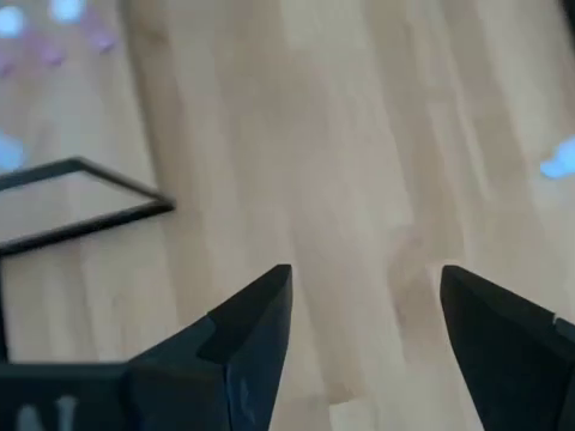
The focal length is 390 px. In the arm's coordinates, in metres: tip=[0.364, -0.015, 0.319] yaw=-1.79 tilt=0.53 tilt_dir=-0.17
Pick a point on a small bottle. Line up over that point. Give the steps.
Small bottle: pixel (11, 25)
Going straight down, the gripper lands at: (347, 278)
Error right in the image ~ -0.312 m
Error up in the image ~ 0.230 m
Image right, in the arm's axes = (cos(yaw), sin(yaw)) = (cos(-1.79), sin(-1.79)) = (-0.217, -0.976)
Image up, in the arm's axes = (-sin(yaw), cos(yaw)) = (0.976, -0.217)
Move = error right * image right + error up * image up = -0.312 * (-0.217, -0.976) + 0.230 * (0.976, -0.217) = (0.292, 0.255) m
Target = tip + move = (0.364, -0.015) + (0.292, 0.255) = (0.656, 0.240) m
Length of the move = sqrt(0.292**2 + 0.255**2) = 0.388 m
Lined up to begin with (within 0.02 m)? 0.388 >= 0.02, so no
